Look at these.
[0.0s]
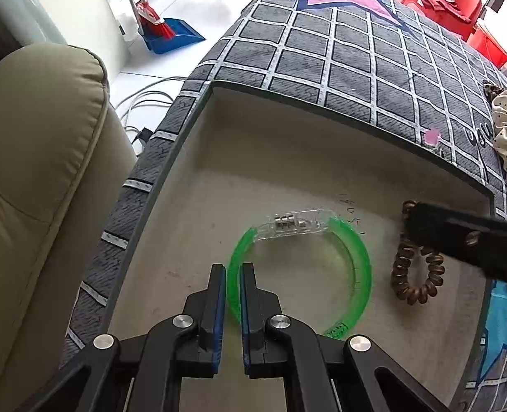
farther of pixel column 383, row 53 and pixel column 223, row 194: Pixel column 383, row 53
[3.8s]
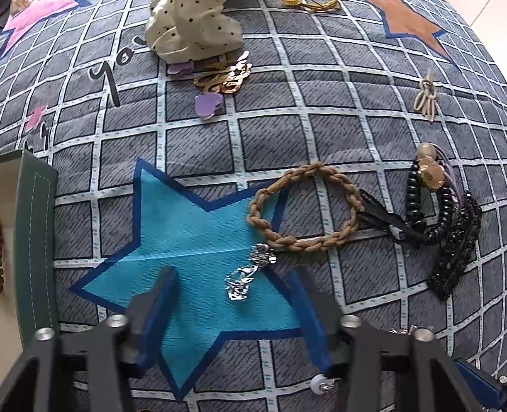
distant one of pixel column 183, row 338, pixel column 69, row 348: Pixel column 183, row 338
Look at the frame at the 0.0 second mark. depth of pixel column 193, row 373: 2.6 inches
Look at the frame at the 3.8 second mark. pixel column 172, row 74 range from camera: 5.8 inches
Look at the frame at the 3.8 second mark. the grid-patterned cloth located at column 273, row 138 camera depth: 5.7 inches
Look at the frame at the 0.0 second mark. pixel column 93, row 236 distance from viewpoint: 15.6 inches
